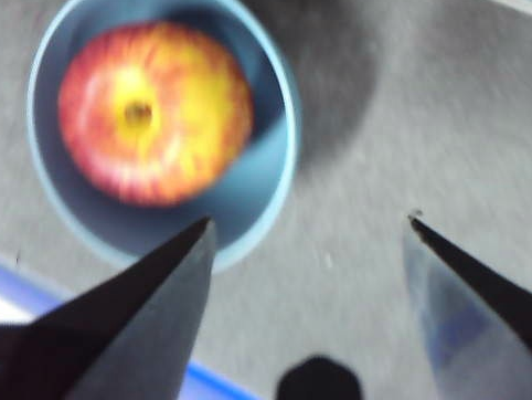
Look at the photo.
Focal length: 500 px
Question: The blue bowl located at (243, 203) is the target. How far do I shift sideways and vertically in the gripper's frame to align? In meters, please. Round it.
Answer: left by 0.03 m and down by 0.04 m

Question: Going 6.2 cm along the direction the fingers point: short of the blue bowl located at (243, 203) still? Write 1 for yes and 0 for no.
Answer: 1

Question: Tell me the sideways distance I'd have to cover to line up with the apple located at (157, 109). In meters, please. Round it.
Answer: left by 0.06 m

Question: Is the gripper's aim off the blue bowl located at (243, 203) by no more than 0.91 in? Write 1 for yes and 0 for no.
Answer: 0

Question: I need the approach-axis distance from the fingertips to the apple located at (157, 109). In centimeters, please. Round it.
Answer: 6 cm

